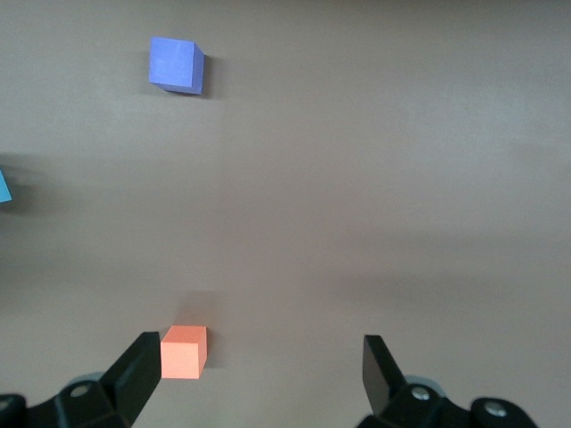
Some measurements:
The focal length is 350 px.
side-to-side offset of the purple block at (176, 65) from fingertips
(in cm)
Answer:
left: 13.9
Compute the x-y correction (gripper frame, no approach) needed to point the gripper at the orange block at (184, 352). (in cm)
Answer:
left: 15.1 and down: 20.3
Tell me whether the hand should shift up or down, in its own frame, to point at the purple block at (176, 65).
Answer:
up
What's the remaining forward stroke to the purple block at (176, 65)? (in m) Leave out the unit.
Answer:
0.336
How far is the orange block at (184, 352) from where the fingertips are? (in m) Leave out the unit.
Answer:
0.444
